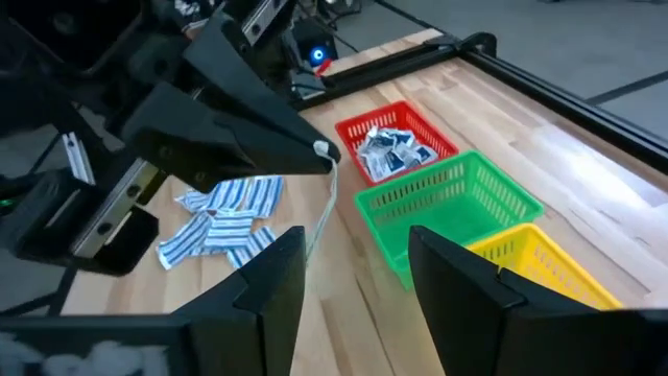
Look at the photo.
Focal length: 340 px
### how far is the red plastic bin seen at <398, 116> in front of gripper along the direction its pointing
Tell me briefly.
The red plastic bin seen at <398, 116>: 16 in.

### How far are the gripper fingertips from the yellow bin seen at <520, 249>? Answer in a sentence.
It's 10 in.

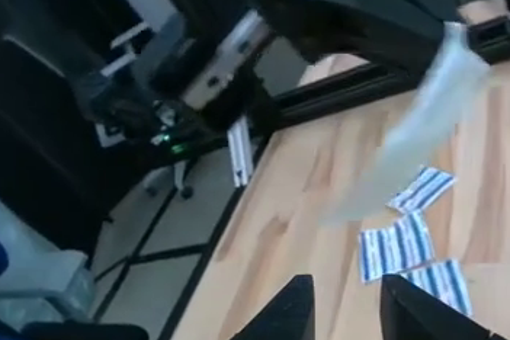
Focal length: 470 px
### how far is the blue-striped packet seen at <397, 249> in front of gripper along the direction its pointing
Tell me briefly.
The blue-striped packet seen at <397, 249>: 11 in.

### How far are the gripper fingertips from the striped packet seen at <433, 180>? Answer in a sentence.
It's 14 in.

